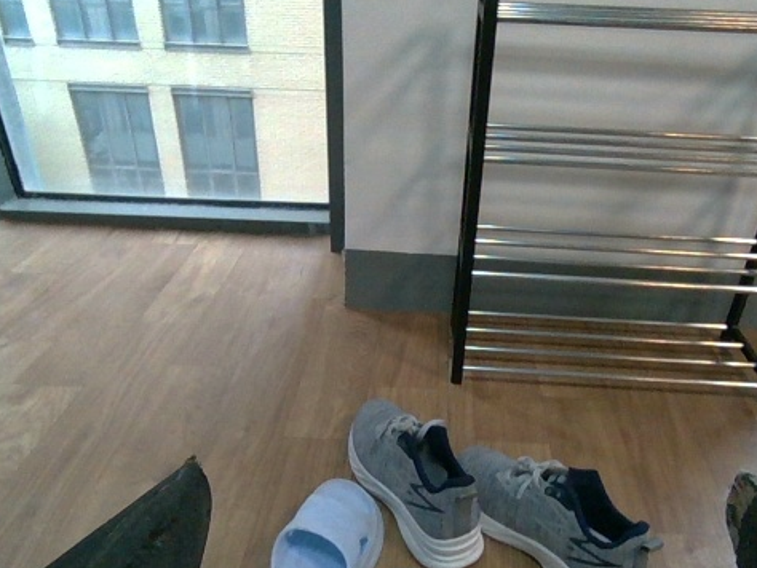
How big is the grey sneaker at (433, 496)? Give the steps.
Actual span ≈ 23.9 cm
Edges: (365, 404), (478, 556)
Apparent span = √((478 - 365)² + (556 - 404)²) = 189 px
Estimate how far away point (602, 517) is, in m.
0.66
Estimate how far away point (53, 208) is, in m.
1.63
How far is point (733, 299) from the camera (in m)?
1.15
